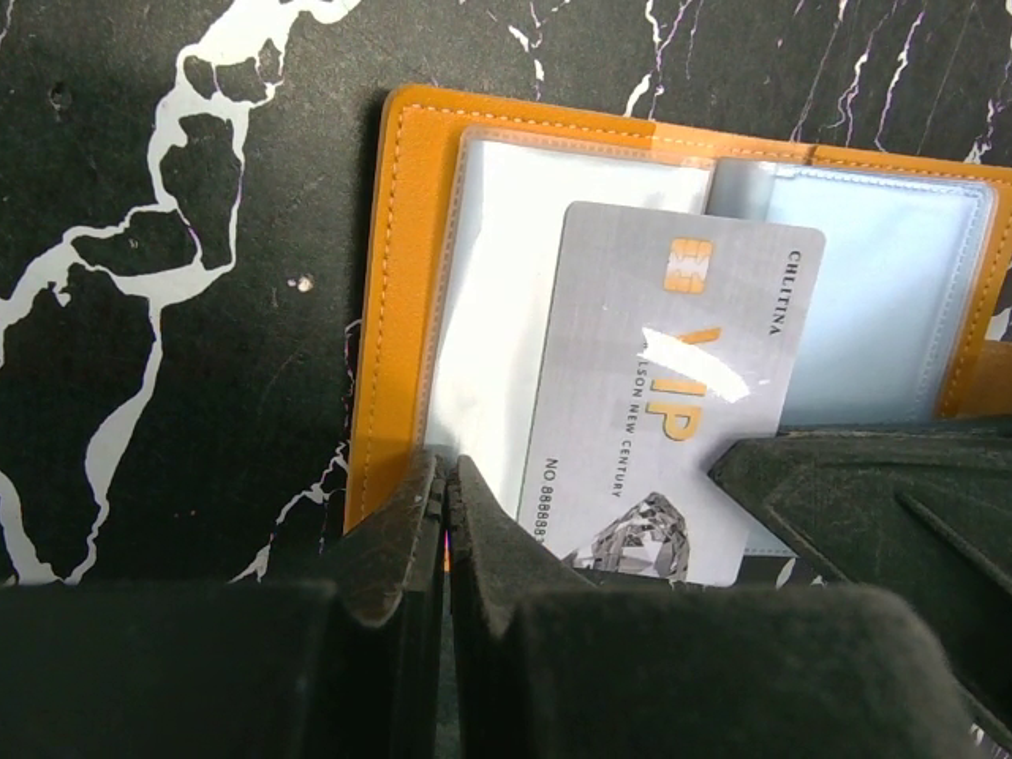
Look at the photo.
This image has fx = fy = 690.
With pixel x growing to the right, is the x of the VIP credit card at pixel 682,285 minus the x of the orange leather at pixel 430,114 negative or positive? positive
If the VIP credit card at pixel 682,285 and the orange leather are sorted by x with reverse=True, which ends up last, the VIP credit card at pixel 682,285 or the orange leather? the orange leather
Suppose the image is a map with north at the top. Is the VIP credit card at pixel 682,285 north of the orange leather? no
